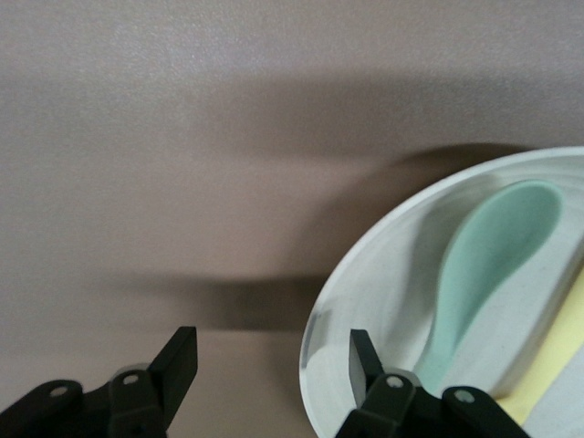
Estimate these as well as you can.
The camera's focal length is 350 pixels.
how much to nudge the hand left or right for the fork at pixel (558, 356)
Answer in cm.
Roughly 14.2 cm to the right.

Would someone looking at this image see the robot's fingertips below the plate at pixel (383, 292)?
Yes.

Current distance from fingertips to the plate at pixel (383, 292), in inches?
2.4 in away.

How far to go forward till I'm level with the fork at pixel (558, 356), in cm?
Still 1.0 cm.

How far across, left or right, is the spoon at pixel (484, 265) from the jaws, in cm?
9.2 cm to the right, more or less.

